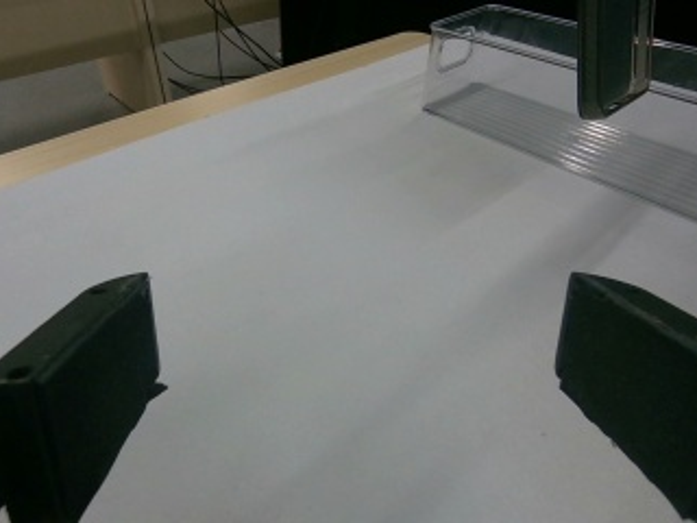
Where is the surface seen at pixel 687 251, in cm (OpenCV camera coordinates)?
(21.7, -0.6, 31.5)

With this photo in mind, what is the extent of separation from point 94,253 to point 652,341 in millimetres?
283

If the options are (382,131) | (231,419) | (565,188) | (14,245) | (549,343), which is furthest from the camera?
(382,131)

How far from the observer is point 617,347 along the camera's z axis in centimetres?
8.5

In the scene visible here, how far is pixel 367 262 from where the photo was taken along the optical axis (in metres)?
0.287

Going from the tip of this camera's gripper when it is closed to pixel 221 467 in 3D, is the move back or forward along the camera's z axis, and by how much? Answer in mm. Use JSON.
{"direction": "forward", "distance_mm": 73}

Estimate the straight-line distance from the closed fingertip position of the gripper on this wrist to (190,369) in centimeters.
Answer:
13.9

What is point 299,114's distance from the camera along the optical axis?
43.5cm

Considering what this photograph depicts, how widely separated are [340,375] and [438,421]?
0.048 meters

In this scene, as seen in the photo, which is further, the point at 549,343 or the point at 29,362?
the point at 549,343

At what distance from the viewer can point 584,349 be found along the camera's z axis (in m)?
0.093

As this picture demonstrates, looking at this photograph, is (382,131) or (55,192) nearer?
(55,192)

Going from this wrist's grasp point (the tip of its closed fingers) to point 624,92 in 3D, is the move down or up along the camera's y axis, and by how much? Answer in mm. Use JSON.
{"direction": "up", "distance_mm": 95}

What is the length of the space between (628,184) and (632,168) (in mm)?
15

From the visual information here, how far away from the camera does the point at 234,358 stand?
0.745 ft

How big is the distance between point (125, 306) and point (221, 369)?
151mm

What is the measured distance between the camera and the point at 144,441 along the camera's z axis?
192mm

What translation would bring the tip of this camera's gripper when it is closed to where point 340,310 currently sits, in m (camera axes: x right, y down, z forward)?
(-0.007, 0.019, 0.142)

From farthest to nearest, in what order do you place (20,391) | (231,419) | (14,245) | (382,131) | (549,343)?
(382,131), (14,245), (549,343), (231,419), (20,391)

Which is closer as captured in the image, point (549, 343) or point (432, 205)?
point (549, 343)

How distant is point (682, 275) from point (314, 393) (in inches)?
9.36

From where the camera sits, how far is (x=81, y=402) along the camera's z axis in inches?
2.64

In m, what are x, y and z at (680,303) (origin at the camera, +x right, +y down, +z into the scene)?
(0.187, 0.024, 0.277)

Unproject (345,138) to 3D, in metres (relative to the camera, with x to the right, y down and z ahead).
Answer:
(-0.004, -0.106, 0.406)

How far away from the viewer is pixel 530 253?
0.303m

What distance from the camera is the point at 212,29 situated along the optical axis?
1.651 metres
